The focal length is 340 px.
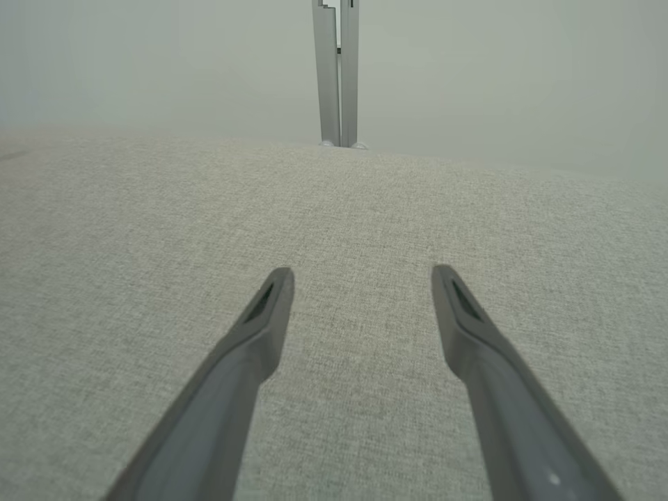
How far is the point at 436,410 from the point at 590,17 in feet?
2.047

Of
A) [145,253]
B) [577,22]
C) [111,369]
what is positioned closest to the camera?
[111,369]

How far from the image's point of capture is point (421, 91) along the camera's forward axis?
596 millimetres

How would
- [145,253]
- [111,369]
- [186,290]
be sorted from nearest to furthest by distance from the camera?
[111,369], [186,290], [145,253]

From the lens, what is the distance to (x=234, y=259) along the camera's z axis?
0.699 ft

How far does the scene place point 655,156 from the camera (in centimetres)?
55.9

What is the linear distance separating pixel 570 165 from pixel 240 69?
0.641 meters

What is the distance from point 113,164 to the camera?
328 millimetres

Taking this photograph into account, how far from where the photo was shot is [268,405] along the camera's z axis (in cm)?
14.5

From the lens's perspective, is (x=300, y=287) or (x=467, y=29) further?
(x=467, y=29)

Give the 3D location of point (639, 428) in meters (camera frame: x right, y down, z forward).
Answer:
(0.124, 0.073, 0.130)

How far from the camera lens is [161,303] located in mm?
188

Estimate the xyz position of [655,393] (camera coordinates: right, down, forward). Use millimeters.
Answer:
(142, 63, 141)

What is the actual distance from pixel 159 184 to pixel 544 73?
1.927 ft

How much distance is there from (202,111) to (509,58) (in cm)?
59.1

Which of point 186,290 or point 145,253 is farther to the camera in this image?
point 145,253

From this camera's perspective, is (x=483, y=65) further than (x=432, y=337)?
Yes

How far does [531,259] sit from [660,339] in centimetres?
7.4

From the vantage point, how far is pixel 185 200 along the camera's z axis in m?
0.268

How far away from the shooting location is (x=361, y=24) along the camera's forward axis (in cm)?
55.6

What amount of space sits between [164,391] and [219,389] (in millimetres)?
105

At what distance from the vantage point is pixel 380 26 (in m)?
0.551

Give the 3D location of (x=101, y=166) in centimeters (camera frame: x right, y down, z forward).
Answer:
(-21.9, -7.9, 32.6)
